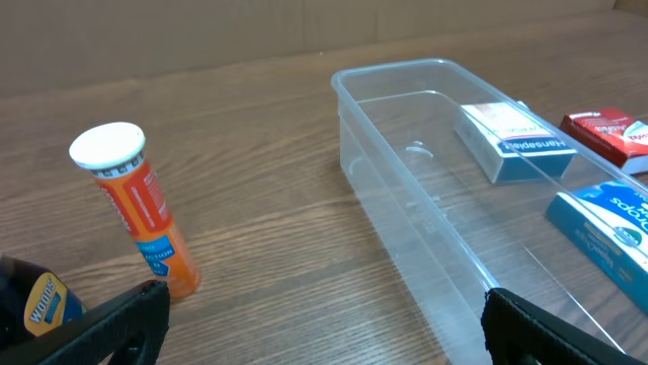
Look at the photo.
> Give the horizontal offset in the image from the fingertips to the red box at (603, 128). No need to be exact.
31 cm right.
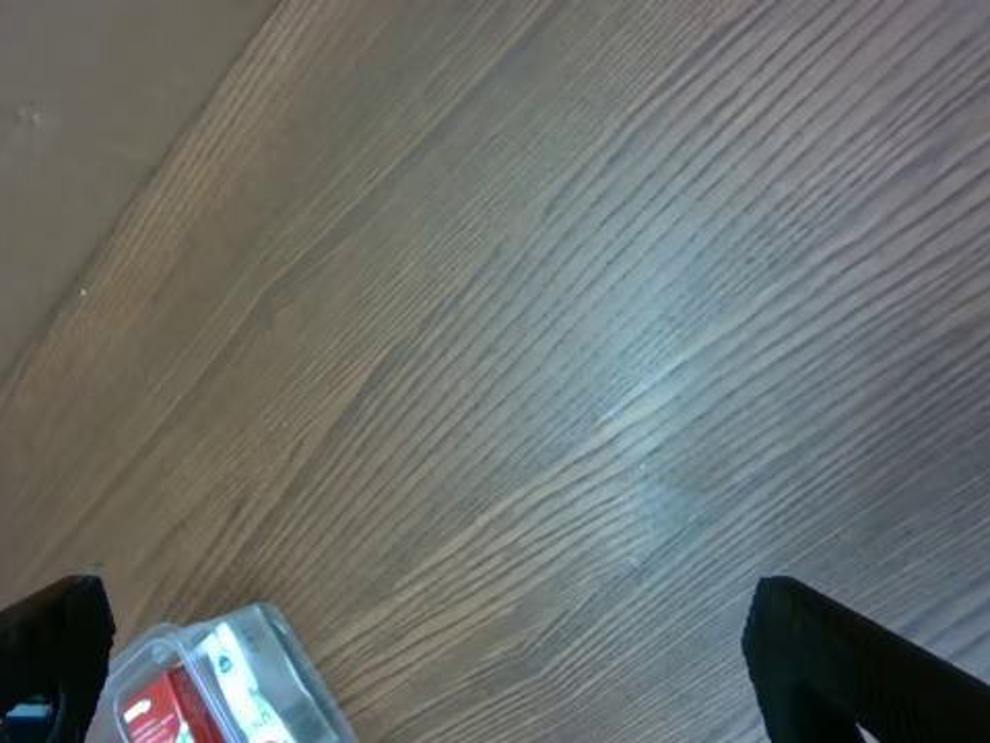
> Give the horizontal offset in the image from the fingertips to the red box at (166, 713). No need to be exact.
17 cm left.
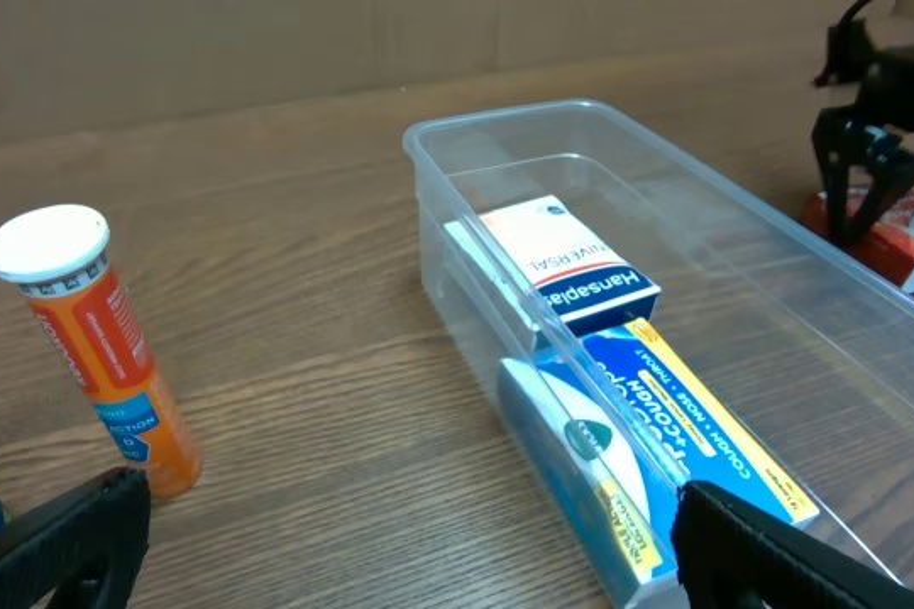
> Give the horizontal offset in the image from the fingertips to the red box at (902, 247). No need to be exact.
31 cm right.
